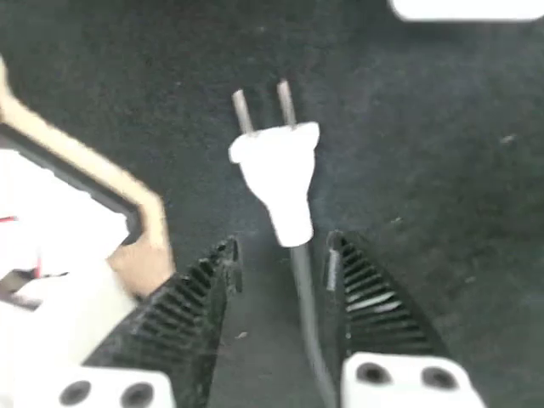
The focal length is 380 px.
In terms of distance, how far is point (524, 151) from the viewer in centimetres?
10.8

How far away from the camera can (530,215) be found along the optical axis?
117 millimetres

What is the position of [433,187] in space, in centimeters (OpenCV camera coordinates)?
(5.1, -0.4, 11.8)

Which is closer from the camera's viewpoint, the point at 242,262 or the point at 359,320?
the point at 359,320

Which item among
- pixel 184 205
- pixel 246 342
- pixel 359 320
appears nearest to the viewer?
pixel 359 320

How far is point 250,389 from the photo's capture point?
191 millimetres

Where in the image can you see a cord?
(305,315)

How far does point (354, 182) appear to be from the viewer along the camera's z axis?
0.122 m

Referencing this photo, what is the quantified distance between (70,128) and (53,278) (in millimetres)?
72

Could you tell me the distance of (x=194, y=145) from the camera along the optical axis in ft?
0.414

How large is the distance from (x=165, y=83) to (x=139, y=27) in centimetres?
1.6

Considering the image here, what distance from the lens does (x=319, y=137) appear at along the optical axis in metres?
0.117

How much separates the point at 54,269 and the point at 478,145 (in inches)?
6.52

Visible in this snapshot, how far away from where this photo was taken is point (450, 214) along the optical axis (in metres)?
0.122

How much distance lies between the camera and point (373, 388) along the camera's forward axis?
0.073 m

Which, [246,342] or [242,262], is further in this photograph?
[246,342]

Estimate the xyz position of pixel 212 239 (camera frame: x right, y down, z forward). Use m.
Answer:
(-0.020, 0.015, 0.145)

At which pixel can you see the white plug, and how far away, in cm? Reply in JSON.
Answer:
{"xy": [276, 174], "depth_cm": 11.4}

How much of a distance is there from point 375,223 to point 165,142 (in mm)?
75
